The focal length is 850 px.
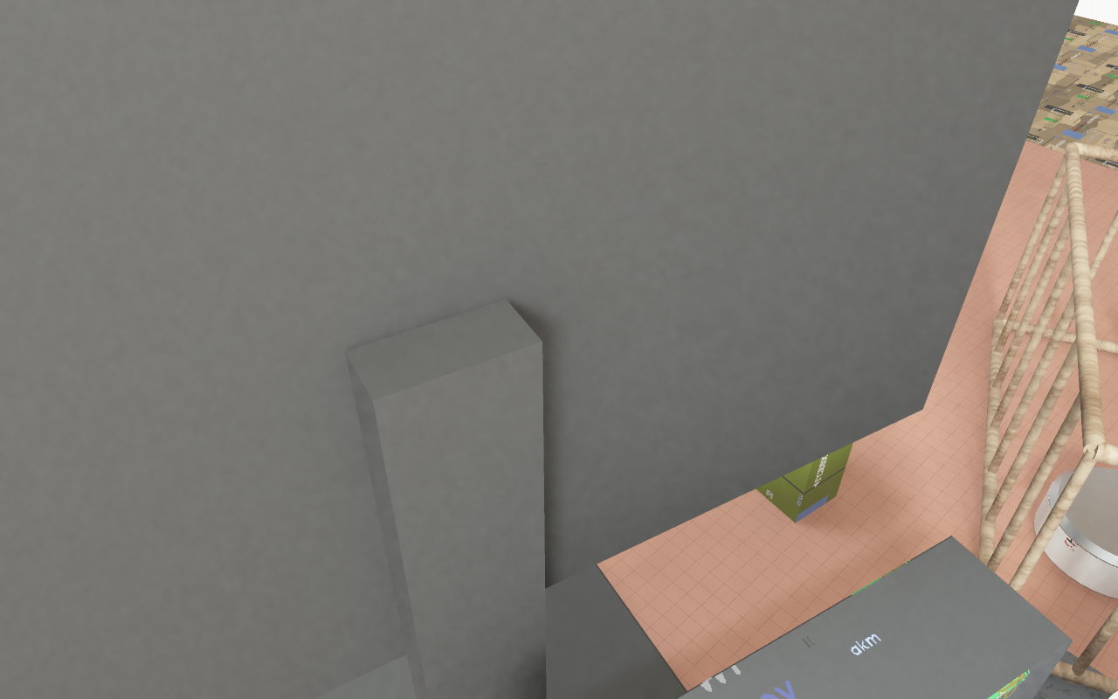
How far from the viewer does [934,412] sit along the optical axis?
0.643 m

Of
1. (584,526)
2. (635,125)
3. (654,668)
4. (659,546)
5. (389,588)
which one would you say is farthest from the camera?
(659,546)

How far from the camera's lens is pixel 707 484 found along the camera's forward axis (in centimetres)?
41.7

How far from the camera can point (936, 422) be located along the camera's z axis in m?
0.635

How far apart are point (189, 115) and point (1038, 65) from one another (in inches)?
13.11

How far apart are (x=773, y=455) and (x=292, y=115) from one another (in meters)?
0.305

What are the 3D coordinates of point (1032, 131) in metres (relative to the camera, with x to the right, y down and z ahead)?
(1.730, -0.796, 3.109)

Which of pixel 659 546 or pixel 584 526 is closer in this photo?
pixel 584 526

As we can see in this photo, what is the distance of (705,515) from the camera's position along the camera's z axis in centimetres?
56.6

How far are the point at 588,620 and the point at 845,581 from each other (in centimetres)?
16.4

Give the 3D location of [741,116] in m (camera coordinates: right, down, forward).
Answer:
(0.062, -0.079, 0.288)

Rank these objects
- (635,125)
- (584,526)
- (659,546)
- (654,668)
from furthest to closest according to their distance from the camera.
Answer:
(659,546) > (654,668) > (584,526) > (635,125)

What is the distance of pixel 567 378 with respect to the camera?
1.051ft

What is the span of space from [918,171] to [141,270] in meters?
0.298

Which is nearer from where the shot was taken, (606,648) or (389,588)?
(389,588)

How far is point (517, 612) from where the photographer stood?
0.346 metres

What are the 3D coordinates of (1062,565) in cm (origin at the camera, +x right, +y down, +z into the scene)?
(31.1, 13.4, 52.6)

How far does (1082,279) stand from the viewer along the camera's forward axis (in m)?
0.483

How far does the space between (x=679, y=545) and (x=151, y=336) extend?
393mm

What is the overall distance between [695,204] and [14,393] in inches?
8.45

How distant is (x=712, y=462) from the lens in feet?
1.338

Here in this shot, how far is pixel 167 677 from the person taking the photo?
0.304 m

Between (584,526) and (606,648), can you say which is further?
(606,648)
